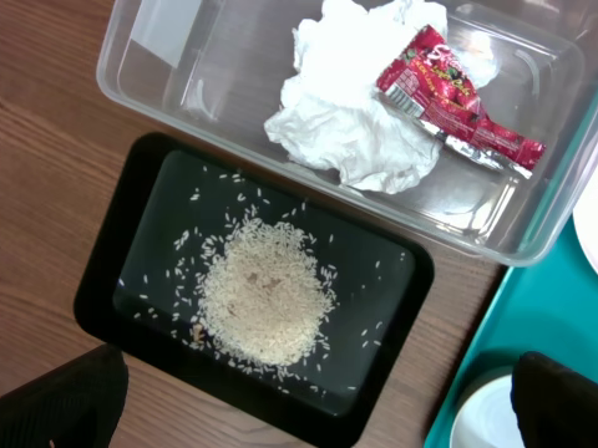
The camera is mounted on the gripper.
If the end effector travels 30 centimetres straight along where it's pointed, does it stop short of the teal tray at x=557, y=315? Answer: No.
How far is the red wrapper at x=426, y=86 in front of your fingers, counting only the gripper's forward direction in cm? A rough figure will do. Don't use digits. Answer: Twenty-six centimetres.
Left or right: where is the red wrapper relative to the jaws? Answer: Right.
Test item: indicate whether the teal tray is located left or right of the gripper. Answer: Right.
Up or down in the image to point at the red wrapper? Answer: Up.
